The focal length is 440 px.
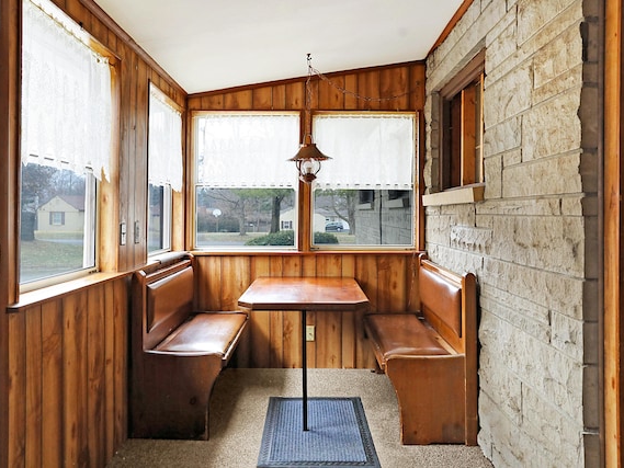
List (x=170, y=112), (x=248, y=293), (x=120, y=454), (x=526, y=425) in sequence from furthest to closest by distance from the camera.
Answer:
(x=170, y=112)
(x=248, y=293)
(x=120, y=454)
(x=526, y=425)

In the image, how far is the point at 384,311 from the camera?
11.3 ft

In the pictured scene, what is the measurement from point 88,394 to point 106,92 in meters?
1.50

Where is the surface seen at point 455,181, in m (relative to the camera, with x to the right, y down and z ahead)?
(1.02, -0.37, 3.13)

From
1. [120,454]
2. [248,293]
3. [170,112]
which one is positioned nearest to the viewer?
[120,454]

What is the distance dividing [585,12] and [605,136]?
0.43 metres

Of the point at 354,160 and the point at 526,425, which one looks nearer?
the point at 526,425

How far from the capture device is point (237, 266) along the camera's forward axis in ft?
11.4

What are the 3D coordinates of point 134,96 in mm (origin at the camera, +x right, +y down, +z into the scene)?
(-1031, -795, 2555)

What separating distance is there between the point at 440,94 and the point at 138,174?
221 centimetres

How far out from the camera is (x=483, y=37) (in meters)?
2.34

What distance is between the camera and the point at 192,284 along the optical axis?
3366mm

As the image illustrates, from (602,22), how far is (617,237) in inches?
28.2

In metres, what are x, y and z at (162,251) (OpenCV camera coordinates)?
(-1.13, 0.13, 3.35)

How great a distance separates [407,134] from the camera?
11.6ft

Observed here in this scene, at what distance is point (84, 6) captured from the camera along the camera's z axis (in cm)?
200

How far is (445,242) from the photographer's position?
299 cm

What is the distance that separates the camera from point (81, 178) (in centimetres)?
222

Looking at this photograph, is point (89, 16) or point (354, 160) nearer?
point (89, 16)

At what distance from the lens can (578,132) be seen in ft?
4.99

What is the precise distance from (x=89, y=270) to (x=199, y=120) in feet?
5.61

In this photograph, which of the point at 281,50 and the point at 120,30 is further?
the point at 281,50

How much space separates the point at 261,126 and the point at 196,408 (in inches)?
84.2
